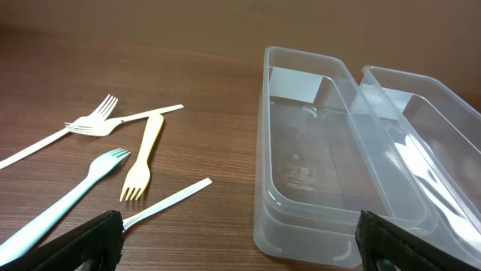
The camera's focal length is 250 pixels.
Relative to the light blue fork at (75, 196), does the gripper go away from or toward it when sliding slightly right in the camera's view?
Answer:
away from
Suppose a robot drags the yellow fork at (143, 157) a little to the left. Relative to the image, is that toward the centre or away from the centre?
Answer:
away from the centre
